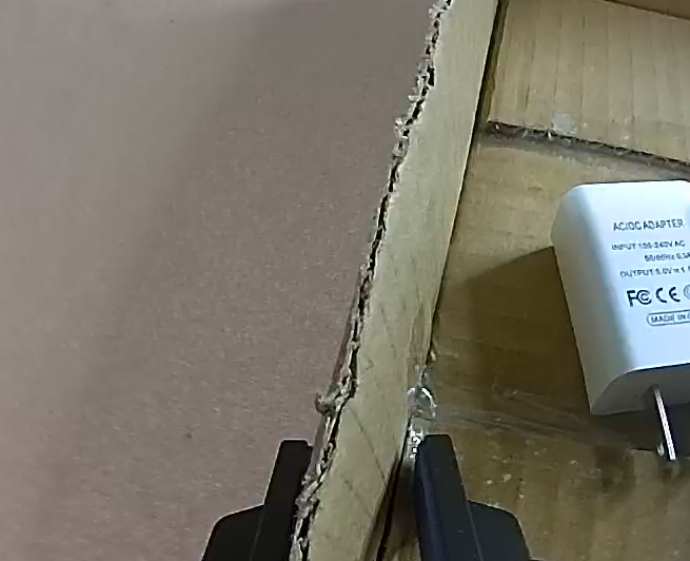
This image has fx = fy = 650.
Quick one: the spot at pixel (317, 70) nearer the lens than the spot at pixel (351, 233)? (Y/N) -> N.
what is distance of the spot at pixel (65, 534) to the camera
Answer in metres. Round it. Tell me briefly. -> 0.13 m, roughly.
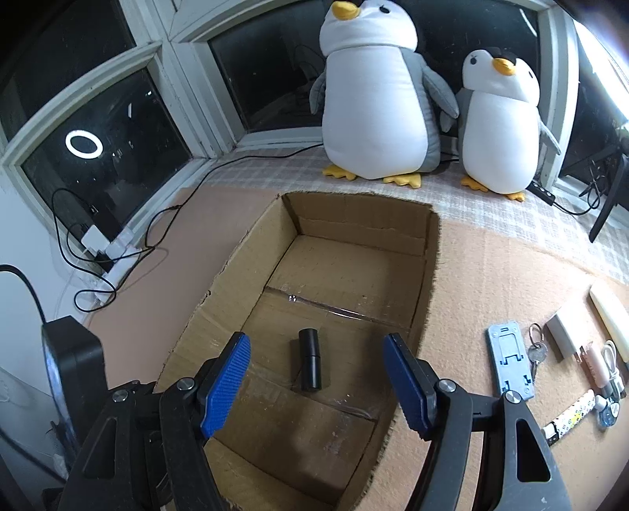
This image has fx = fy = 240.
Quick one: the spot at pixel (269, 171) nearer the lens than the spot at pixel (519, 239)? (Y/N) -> N.
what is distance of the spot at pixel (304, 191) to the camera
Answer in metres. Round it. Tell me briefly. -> 0.24 m, roughly.
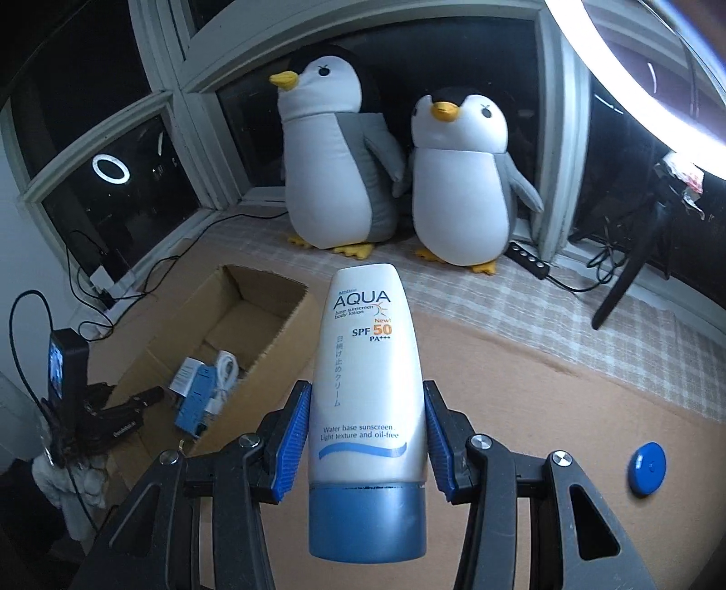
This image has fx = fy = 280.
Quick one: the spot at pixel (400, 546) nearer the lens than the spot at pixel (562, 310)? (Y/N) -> Y.
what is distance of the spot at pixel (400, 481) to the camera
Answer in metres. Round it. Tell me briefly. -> 0.08 m, roughly.
